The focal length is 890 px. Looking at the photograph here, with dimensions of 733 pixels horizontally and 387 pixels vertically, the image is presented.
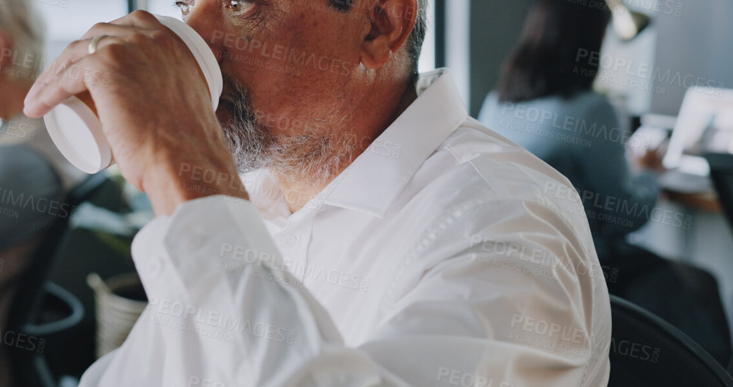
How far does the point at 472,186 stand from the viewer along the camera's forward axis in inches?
35.3

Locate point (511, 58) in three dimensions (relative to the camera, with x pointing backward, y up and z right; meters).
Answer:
(-2.74, 0.42, 0.45)

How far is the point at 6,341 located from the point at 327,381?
1.51 m

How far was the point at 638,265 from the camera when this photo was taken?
255 cm

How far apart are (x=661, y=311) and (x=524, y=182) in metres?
1.70

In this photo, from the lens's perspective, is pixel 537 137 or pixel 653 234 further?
pixel 653 234

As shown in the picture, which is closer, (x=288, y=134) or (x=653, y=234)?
(x=288, y=134)

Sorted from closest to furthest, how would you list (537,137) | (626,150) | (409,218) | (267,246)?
(267,246) < (409,218) < (537,137) < (626,150)

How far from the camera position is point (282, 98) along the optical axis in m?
1.03

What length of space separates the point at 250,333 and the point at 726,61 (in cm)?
303

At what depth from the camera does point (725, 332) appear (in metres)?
2.34

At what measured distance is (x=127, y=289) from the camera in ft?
10.1

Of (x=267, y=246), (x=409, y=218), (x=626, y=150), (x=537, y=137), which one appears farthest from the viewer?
(x=626, y=150)

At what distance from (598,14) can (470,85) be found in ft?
4.83

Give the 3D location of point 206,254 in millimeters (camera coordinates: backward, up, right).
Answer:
(-706, -49, -129)

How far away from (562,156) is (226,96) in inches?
68.7

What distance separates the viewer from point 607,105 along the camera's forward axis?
259cm

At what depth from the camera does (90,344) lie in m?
3.44

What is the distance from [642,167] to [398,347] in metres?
2.53

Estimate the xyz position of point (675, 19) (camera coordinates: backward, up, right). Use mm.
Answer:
(-3454, 673, 1190)

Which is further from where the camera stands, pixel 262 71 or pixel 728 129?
pixel 728 129

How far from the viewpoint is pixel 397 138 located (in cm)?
105

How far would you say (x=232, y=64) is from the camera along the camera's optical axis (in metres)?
0.98
